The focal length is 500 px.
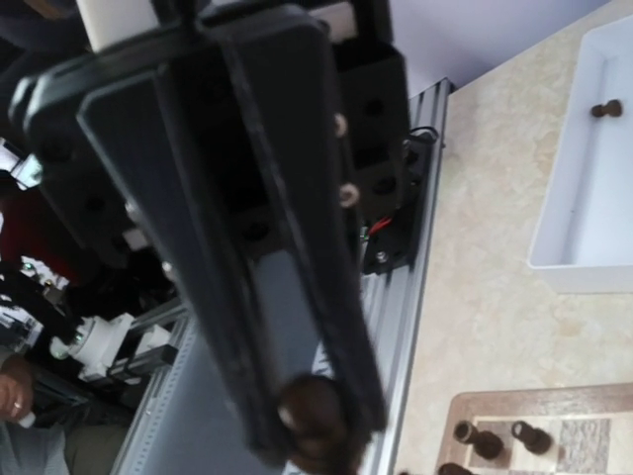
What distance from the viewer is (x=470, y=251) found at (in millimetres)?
447

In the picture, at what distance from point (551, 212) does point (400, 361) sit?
0.592 feet

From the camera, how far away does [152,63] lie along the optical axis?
4.04 inches

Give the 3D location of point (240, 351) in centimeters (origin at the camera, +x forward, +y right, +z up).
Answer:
(7.4, -1.1, -1.7)

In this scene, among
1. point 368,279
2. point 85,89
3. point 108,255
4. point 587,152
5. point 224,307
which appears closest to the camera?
point 224,307

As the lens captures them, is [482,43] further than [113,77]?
Yes

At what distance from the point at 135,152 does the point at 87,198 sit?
42mm

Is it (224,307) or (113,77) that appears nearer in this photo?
(224,307)

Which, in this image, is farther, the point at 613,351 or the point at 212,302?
the point at 613,351

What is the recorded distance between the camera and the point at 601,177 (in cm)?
37.0

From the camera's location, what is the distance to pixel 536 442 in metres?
0.259

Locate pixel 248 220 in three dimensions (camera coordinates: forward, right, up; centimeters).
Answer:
(13.8, -1.7, 0.5)

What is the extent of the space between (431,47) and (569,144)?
32.4 centimetres

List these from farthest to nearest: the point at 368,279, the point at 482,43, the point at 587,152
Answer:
the point at 482,43, the point at 368,279, the point at 587,152

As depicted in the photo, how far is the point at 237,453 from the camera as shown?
0.526 meters

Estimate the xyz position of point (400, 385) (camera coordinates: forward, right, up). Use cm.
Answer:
(41.6, 7.5, -12.5)

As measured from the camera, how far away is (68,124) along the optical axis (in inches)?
4.12

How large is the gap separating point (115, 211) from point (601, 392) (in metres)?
0.265

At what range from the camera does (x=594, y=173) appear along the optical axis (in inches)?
14.84

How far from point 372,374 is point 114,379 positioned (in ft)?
3.410

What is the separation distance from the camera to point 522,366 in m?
0.334

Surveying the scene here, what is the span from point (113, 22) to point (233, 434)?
0.522 meters

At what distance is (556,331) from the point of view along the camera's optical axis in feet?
1.082
